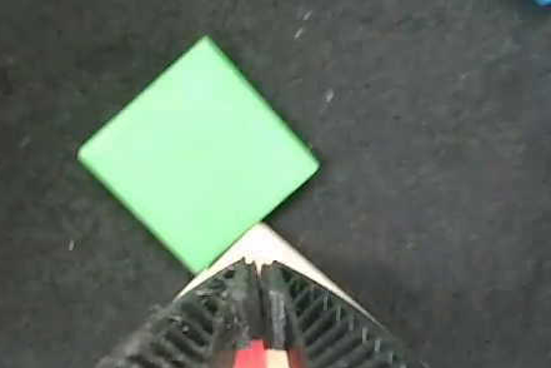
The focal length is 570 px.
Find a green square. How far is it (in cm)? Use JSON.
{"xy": [200, 159], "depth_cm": 12.4}
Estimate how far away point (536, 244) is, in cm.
14.2
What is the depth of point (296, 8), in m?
0.124
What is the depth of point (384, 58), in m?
0.129
